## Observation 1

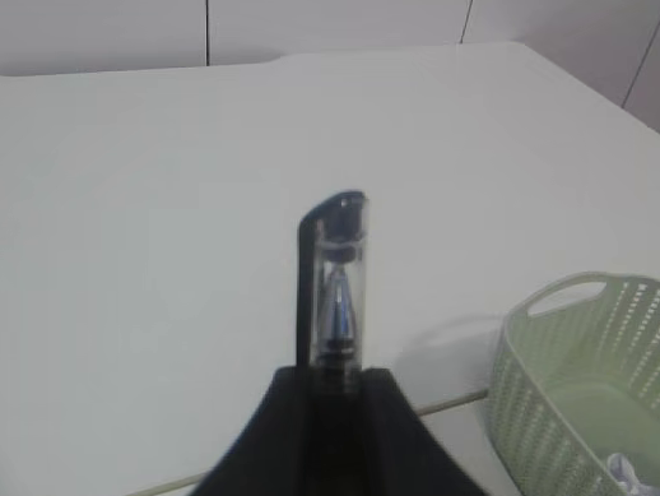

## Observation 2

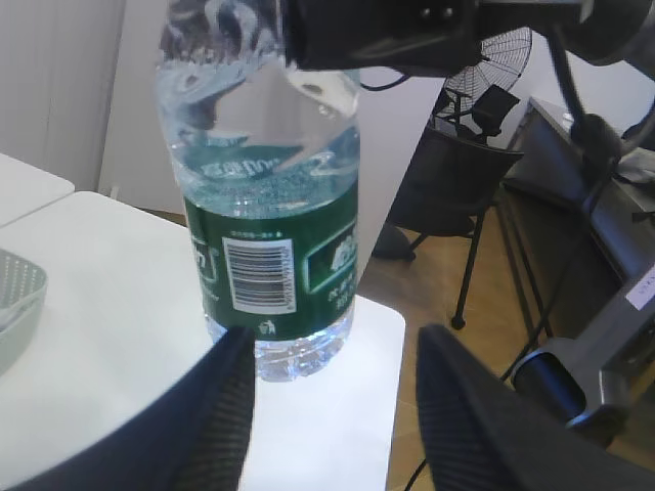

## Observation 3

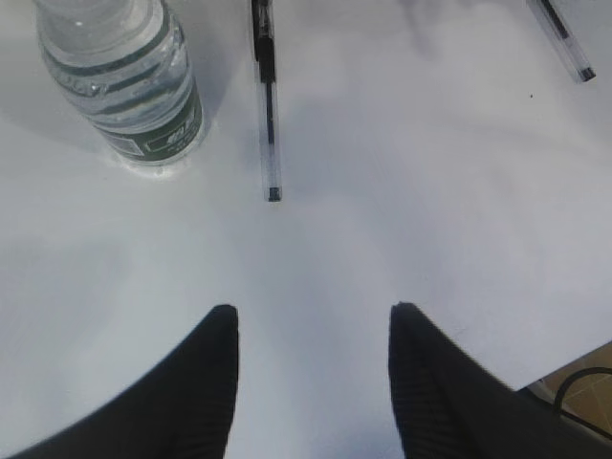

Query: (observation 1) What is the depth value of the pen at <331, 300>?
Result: about 108 millimetres
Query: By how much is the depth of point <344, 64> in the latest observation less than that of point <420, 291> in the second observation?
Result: 1888 millimetres
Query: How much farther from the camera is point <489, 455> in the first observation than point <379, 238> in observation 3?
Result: 78 millimetres
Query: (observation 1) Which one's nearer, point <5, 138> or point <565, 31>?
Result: point <5, 138>
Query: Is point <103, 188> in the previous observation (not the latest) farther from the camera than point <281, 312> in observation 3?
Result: yep
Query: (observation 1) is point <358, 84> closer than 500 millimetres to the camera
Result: nope
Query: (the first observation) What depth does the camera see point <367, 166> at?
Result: about 672 millimetres
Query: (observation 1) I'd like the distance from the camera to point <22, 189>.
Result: about 571 millimetres
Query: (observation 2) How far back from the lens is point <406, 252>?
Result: about 2469 millimetres
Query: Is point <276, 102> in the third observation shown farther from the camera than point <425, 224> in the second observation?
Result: nope
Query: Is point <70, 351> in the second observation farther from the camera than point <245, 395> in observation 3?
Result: yep
